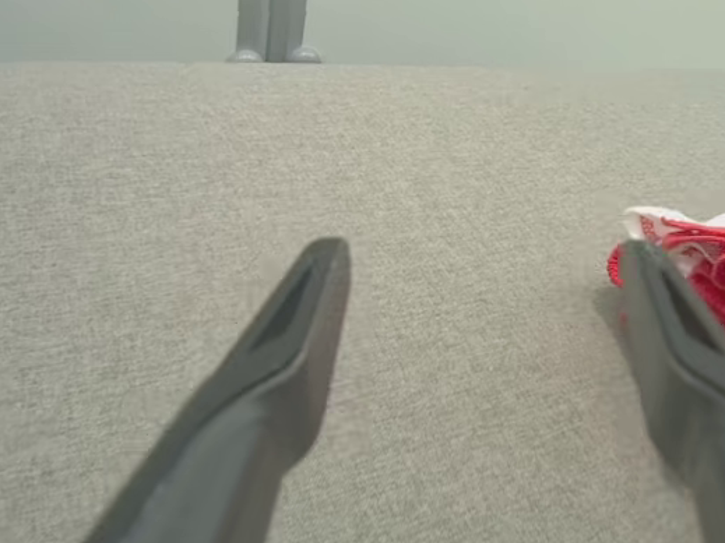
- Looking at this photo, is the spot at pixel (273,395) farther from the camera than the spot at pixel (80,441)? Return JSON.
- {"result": false}
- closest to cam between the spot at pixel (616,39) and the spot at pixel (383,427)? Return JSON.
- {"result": "spot at pixel (383,427)"}
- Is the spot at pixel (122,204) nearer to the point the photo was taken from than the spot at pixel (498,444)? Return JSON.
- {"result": false}
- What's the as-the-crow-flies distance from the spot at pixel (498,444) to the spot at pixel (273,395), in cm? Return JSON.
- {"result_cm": 15.1}
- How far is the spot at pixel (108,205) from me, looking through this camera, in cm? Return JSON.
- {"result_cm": 27.7}
